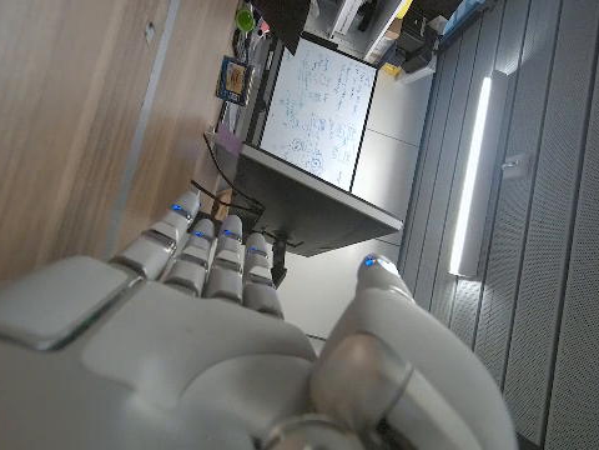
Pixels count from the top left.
I want to know how far pixel <567, 158> is from the camera. Round it. Tell me briefly.
Answer: Estimated at 5ft.
I want to know how far pixel <457, 53> is from the camera. Round it. Tell me briefly.
Answer: Estimated at 8ft.
I want to know how far pixel <307, 296> is from the camera. Round it. Tell me briefly.
Answer: Estimated at 7ft.
I want to know how far pixel <441, 198> is from the camera. Round it. Tell me briefly.
Answer: Estimated at 7ft.
I want to know how far pixel <481, 23> is from the camera. Round it. Tell me briefly.
Answer: Estimated at 7ft.
